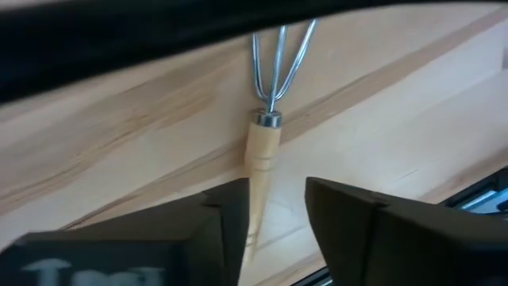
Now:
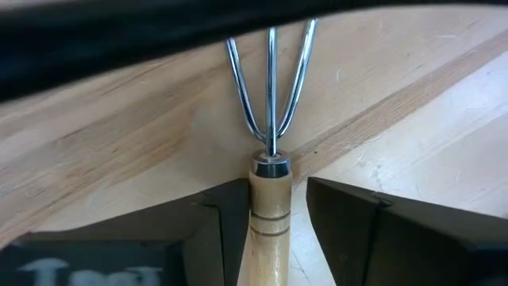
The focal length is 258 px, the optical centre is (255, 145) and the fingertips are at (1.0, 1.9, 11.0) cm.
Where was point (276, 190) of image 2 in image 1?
[268, 137]
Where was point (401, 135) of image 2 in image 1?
[376, 105]
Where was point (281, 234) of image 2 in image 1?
[268, 171]
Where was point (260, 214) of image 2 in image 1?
[254, 154]
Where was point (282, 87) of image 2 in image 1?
[286, 61]
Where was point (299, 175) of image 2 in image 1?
[290, 133]
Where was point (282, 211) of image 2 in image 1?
[271, 154]
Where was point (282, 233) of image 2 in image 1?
[269, 171]
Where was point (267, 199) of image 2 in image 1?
[261, 143]
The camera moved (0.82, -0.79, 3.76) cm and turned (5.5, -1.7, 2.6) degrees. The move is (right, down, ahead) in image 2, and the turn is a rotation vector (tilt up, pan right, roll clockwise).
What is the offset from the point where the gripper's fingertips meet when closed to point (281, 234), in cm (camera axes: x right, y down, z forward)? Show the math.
Same point in image 1: (268, 171)
Lens distortion: small
With the camera's turn undone = (268, 171) rotated by (-5.5, 1.7, -2.6) degrees = (278, 196)
Parallax in y = 196 - 234 = -38 px
Pixels from centre = 196 - 145 = 51 px
Depth = (focal length * move down - pixels from centre * move ahead) / parallax = (258 * (-0.79) - 51 * 3.76) / (-38) = (-203.82 - 191.76) / (-38) = -395.58 / (-38) = 10.4 cm
Right of the camera = (x - centre x) * depth / focal length = (281 - 255) * 10.4 / 258 = 1.0 cm
Down from the camera = (y - centre y) * depth / focal length = (234 - 145) * 10.4 / 258 = 3.6 cm
From the fingertips = (right, down, depth) - fingertips = (1.0, 3.6, 10.4) - (1.0, 1.9, 11.0) = (0.0, 1.7, -0.6) cm
Would the fingertips close on that exact spot? maybe
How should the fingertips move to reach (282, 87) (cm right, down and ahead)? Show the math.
Same point in image 1: (286, 61)
Lens distortion: small
With the camera's turn undone = (286, 61) rotated by (-5.5, 1.7, -2.6) degrees = (290, 86)
Parallax in x = 290 - 282 = 8 px, too small to triangulate
Depth ~ 10.3 cm
Right of the camera = (x - centre x) * depth / focal length = (282 - 255) * 10.3 / 258 = 1.1 cm
Down from the camera = (y - centre y) * depth / focal length = (87 - 145) * 10.3 / 258 = -2.3 cm
From the fingertips = (right, down, depth) - fingertips = (1.1, -2.3, 10.3) - (1.0, 1.9, 11.0) = (0.1, -4.2, -0.7) cm
Would the fingertips close on that exact spot? no
